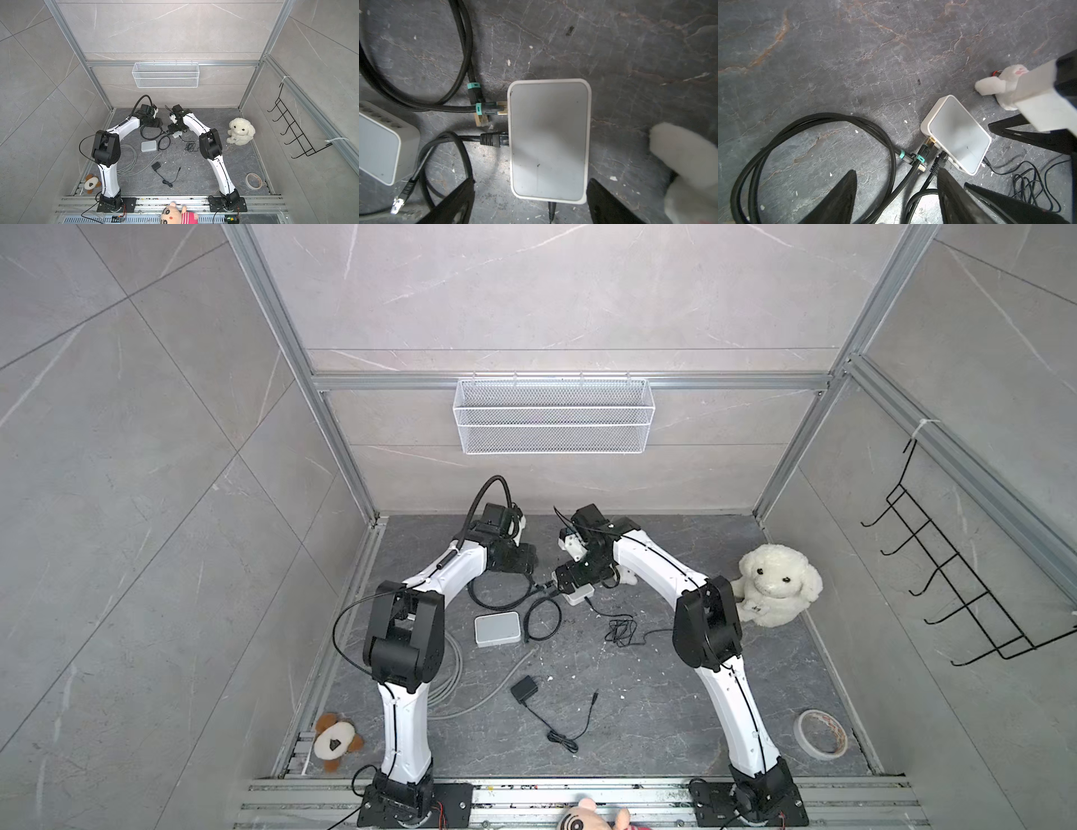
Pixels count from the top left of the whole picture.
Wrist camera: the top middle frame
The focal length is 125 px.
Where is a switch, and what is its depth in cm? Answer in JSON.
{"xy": [549, 139], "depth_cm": 11.1}
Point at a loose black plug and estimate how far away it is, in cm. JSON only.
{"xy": [403, 194], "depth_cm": 17.1}
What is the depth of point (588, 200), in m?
0.09
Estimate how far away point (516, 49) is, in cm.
12.7
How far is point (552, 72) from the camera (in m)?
0.12
